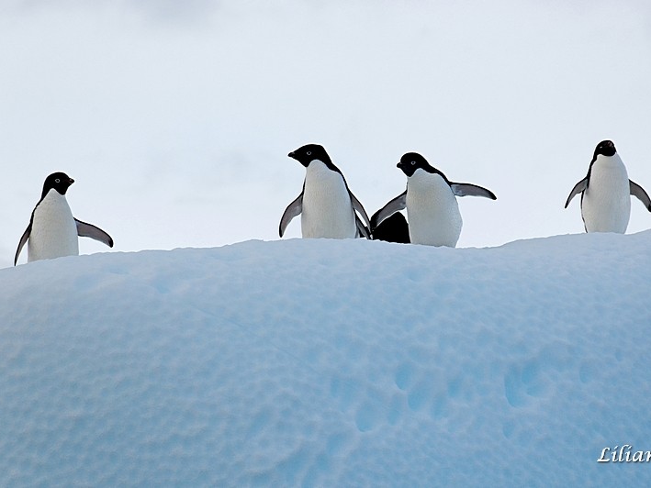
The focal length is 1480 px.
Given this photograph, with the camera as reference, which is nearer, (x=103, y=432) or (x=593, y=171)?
(x=103, y=432)

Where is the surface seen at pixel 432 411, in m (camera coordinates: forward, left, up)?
(4.43, -0.32, -0.50)

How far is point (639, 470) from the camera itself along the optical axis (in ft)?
14.8

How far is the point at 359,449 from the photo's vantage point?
412cm

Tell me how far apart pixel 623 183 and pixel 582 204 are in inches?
29.8

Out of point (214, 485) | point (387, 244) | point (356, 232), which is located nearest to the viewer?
point (214, 485)

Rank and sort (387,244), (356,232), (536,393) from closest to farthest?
(536,393) < (387,244) < (356,232)

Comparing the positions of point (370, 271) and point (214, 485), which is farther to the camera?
point (370, 271)

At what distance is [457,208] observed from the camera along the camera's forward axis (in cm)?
1237

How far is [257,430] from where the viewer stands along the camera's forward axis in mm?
4131

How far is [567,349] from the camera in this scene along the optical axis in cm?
495

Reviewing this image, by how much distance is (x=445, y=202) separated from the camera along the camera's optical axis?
39.5ft

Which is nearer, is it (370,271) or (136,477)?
(136,477)

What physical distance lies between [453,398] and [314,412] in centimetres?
51

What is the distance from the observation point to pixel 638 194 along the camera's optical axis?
17111 mm

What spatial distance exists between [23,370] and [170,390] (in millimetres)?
494

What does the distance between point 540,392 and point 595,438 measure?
252mm

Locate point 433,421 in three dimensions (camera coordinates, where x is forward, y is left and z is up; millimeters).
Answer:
(4349, -318, -522)

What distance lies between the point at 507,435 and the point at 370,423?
428 millimetres

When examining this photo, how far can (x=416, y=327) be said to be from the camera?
4.83 meters

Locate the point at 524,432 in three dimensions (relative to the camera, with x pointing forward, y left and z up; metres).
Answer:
(4.42, -0.60, -0.56)

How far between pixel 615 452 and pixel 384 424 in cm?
77

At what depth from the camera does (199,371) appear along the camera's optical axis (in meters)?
4.34
